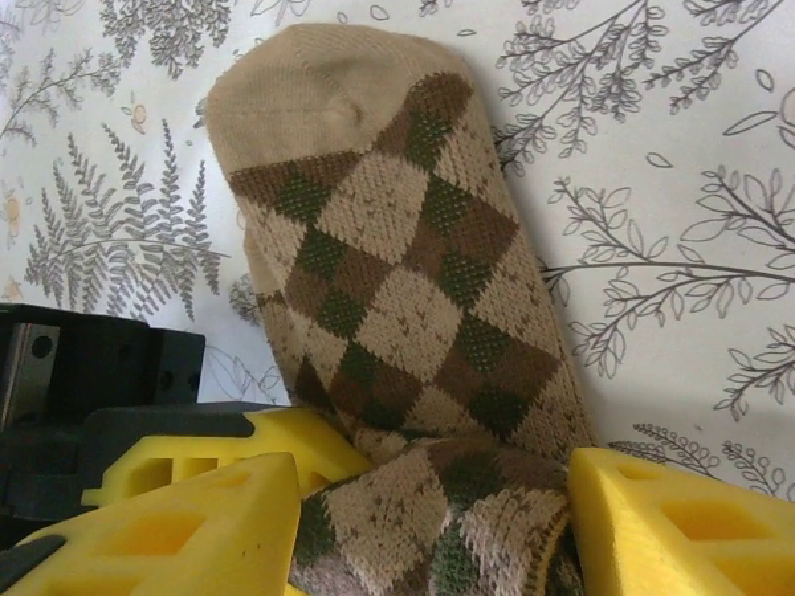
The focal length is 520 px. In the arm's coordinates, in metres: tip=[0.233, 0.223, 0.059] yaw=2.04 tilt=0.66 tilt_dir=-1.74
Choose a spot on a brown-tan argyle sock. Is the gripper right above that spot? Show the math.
Brown-tan argyle sock: pixel (407, 314)
Going straight down, the gripper lands at: (474, 445)
Gap right in the image ≈ -0.026 m
Gap up in the image ≈ 0.024 m
Image right, in the arm's axes = (cos(yaw), sin(yaw)) = (cos(2.04), sin(2.04)) = (-0.452, 0.892)
Image up, in the arm's axes = (-sin(yaw), cos(yaw)) = (-0.892, -0.452)
Move = gap right * image right + gap up * image up = -0.026 * (-0.452, 0.892) + 0.024 * (-0.892, -0.452) = (-0.010, -0.034) m
New position = tip + move = (0.233, 0.223) + (-0.010, -0.034) = (0.223, 0.189) m
Distance to move = sqrt((-0.010)^2 + (-0.034)^2) = 0.035 m
Lined up (within 0.02 m)? 0.035 >= 0.02, so no
